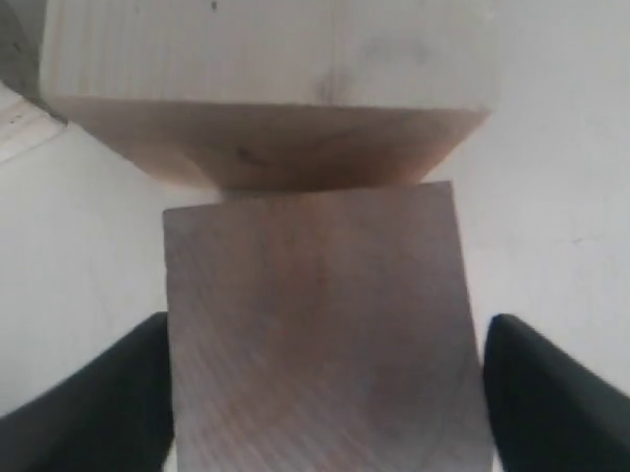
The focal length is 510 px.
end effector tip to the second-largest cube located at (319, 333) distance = 1.0 inches
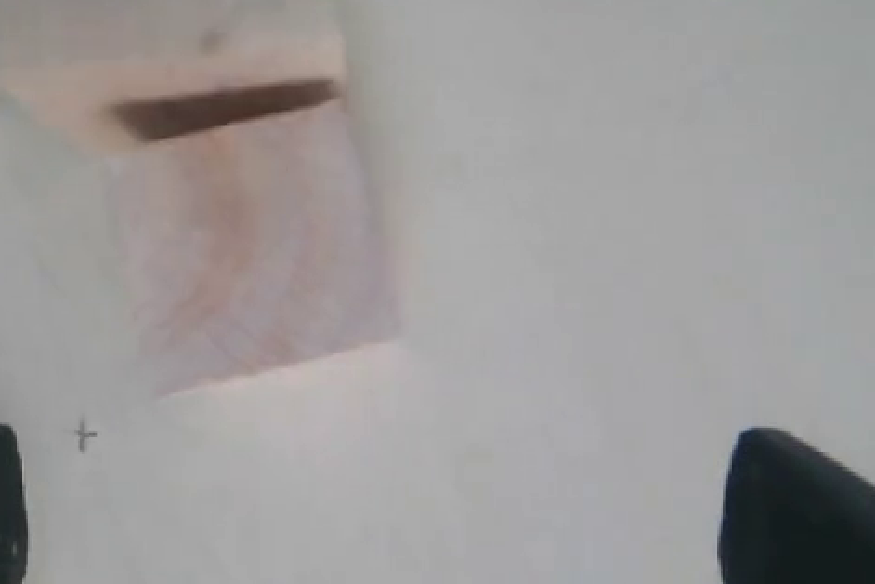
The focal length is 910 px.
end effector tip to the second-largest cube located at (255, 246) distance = 4.2 inches
